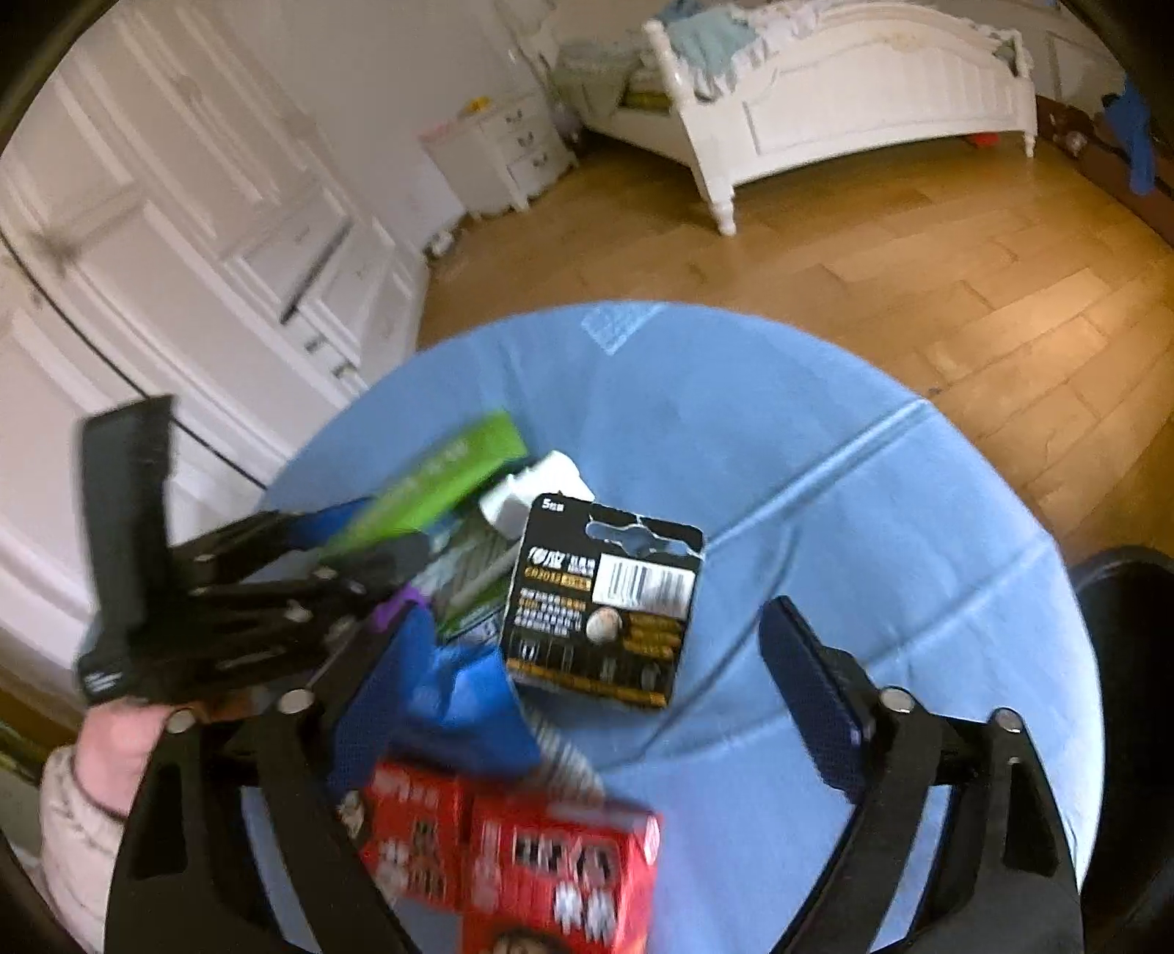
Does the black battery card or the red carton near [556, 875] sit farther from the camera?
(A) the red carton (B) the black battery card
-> B
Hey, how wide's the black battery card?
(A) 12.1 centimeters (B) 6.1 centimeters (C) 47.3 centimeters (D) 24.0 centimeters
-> B
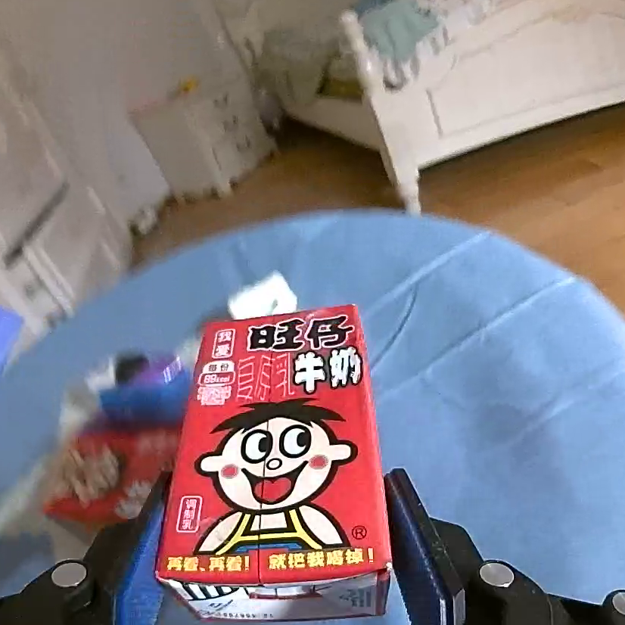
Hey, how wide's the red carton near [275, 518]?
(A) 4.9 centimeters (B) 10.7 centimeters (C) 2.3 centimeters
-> A
